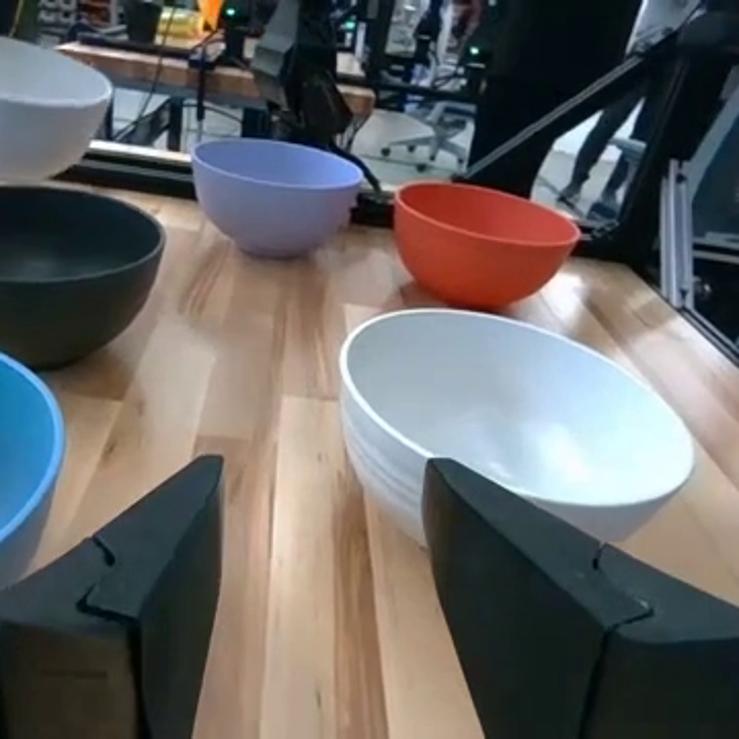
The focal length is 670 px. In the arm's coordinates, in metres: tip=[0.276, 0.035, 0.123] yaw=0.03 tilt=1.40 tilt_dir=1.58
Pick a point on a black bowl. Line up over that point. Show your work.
Black bowl: at (27, 263)
Spot straight below the gripper: below the image
Error right in the image ≈ -0.159 m
Error up in the image ≈ 0.318 m
Image right, in the arm's axes = (cos(yaw), sin(yaw)) = (cos(0.03), sin(0.03)) = (1.000, 0.030)
Image up, in the arm's axes = (-sin(yaw), cos(yaw)) = (-0.030, 1.000)
Move = error right × image right + error up × image up = -0.159 × (1.000, 0.030) + 0.318 × (-0.030, 1.000) = (-0.169, 0.313) m
New position = tip + move = (0.276, 0.035) + (-0.169, 0.313) = (0.107, 0.348) m
Length of the move = √((-0.169)² + 0.313²) = 0.356 m
Lined up before the move (within 0.02 m)? 0.356 ≥ 0.02, so no
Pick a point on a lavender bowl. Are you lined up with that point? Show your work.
Lavender bowl: at (278, 187)
Spot straight below the gripper: below the image
Error right in the image ≈ -0.002 m
Error up in the image ≈ 0.424 m
Image right, in the arm's axes = (cos(yaw), sin(yaw)) = (cos(0.03), sin(0.03)) = (1.000, 0.030)
Image up, in the arm's axes = (-sin(yaw), cos(yaw)) = (-0.030, 1.000)
Move = error right × image right + error up × image up = -0.002 × (1.000, 0.030) + 0.424 × (-0.030, 1.000) = (-0.015, 0.424) m
New position = tip + move = (0.276, 0.035) + (-0.015, 0.424) = (0.261, 0.459) m
Length of the move = √((-0.015)² + 0.424²) = 0.424 m
Lined up (within 0.02 m)? 0.424 ≥ 0.02, so no
